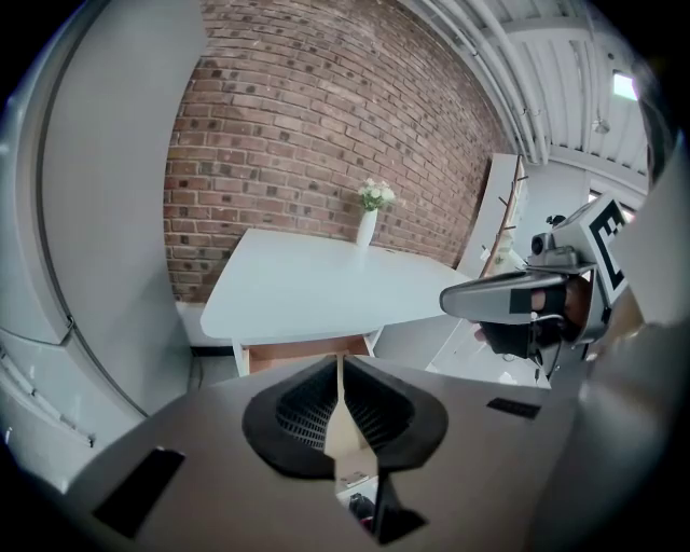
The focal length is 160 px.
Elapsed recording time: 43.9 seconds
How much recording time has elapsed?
43.9 seconds
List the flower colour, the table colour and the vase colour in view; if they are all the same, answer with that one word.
White
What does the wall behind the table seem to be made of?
Reddish-brown brick
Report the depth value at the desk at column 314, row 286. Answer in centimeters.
32.2
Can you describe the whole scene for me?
A wide fisheye view shows a pale table with an open drawer, standing in front of a wall with flowers in a vase on top. The gripper holds a light-coloured flat utensil in the foreground, and another gripper-like device with a black and white square marker is on the right. A large pale cabinet or appliance stands on the left.
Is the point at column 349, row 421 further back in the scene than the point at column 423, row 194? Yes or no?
No
